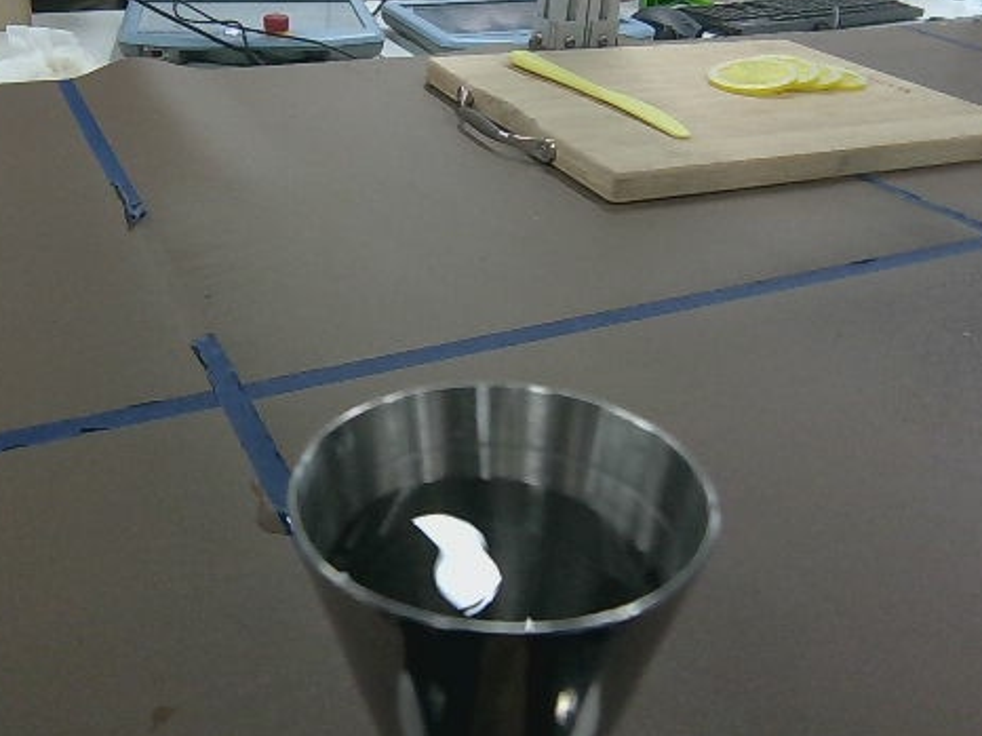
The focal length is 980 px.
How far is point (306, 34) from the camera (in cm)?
111.5
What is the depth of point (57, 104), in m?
0.613
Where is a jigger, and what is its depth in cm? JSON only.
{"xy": [506, 707], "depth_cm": 15.0}
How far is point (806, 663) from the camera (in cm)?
24.5
